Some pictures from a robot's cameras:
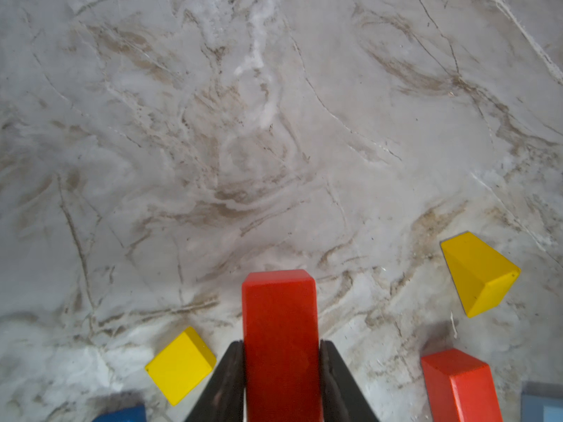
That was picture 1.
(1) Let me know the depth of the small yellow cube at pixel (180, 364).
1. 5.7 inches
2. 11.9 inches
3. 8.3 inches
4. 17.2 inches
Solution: 1
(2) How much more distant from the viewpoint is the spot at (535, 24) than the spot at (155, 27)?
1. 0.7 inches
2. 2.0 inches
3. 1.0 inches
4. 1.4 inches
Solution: 4
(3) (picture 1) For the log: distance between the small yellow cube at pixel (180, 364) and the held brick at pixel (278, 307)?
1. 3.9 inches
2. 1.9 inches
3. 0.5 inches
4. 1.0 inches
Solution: 1
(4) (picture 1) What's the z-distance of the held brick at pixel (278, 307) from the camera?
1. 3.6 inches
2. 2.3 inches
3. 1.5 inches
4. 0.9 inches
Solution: 1
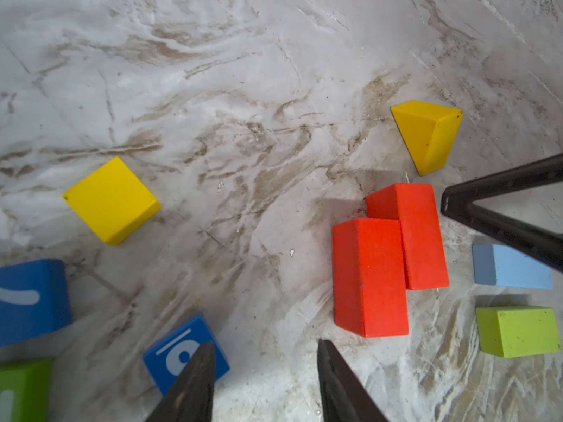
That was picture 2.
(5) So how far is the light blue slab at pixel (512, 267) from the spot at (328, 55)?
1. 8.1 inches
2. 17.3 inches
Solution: 1
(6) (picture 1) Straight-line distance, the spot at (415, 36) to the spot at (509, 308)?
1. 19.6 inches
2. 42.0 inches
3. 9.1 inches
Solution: 3
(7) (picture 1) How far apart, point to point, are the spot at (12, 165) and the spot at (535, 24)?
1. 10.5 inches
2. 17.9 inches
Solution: 2
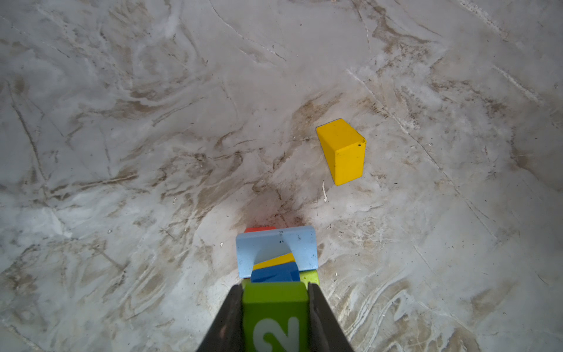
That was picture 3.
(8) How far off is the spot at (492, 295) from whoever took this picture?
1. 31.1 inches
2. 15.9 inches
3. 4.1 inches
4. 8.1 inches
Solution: 4
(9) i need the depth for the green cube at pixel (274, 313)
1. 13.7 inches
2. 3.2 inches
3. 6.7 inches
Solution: 2
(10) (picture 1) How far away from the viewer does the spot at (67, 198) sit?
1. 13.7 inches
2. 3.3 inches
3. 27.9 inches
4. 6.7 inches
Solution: 4
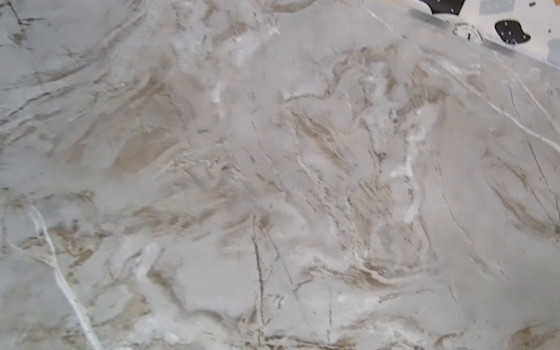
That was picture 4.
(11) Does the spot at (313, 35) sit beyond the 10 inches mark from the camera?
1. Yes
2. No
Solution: 1
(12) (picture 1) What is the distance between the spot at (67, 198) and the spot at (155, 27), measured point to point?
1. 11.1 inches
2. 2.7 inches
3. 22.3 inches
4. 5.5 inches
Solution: 4
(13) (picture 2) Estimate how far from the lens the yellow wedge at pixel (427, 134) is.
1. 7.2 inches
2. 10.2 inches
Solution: 1
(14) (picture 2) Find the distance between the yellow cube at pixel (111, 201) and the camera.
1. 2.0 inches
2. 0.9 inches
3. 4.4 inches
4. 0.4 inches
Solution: 3
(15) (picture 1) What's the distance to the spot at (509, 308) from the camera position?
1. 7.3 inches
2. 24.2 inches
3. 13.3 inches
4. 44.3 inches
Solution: 1
